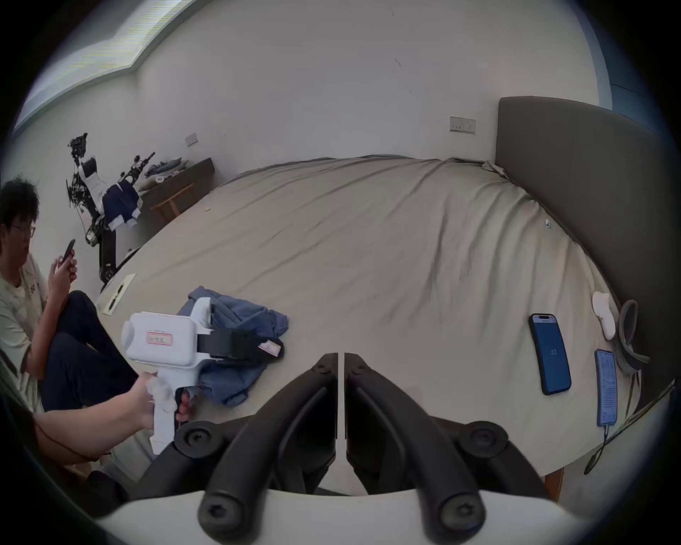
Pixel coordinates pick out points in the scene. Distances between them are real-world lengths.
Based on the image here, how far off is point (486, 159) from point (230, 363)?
163.1 centimetres

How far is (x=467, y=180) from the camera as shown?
0.754 meters

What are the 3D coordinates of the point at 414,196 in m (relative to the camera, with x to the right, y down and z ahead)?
(0.260, -0.268, 0.643)

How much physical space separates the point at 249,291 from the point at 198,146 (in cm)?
189.9

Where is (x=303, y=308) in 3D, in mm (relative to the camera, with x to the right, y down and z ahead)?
(-65, 63, 350)

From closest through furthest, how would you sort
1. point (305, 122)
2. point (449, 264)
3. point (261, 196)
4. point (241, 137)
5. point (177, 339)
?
1. point (177, 339)
2. point (449, 264)
3. point (261, 196)
4. point (305, 122)
5. point (241, 137)

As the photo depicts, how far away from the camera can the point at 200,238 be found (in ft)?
2.079

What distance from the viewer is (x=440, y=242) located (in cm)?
43.9

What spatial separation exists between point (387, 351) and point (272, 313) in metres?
0.194

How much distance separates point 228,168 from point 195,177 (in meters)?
0.316

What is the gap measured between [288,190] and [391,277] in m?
0.685

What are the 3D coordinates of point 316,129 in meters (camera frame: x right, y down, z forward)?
(-0.166, -0.984, 1.152)

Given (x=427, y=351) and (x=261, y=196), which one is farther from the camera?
(x=261, y=196)

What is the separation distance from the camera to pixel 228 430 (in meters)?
0.049

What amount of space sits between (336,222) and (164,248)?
2.483 ft

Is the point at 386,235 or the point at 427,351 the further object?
the point at 386,235

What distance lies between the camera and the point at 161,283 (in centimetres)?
46.5

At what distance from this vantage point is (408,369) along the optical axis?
248 mm

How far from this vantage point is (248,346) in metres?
0.232

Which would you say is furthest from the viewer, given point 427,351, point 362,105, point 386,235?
point 362,105

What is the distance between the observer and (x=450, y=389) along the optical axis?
214mm

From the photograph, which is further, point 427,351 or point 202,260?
point 202,260

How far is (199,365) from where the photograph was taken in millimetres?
185
